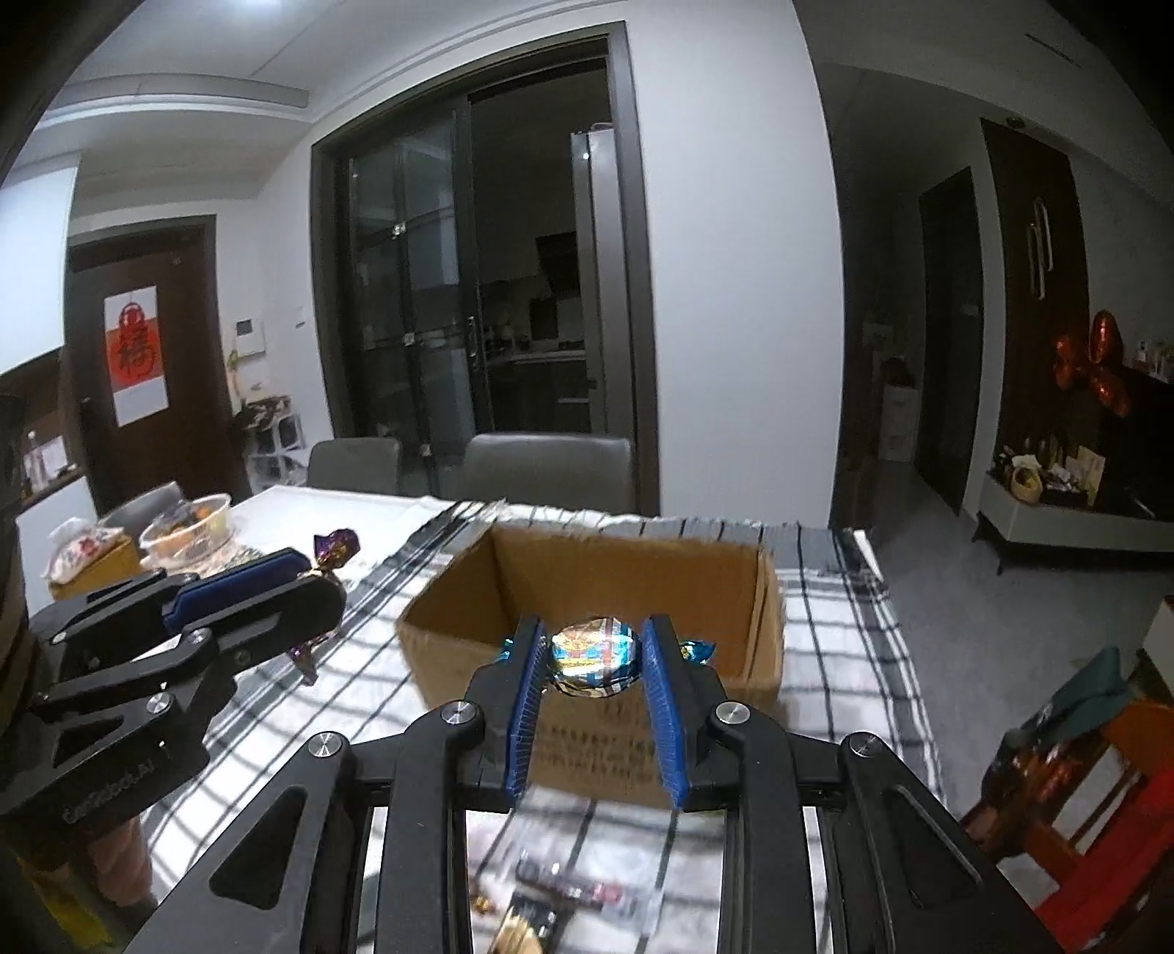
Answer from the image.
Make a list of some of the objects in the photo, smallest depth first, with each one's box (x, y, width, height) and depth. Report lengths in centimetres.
- cardboard box: [397, 524, 387, 282], 34.4 cm
- gray chair: [462, 432, 174, 81], 82.4 cm
- gray chair: [307, 437, 94, 58], 96.2 cm

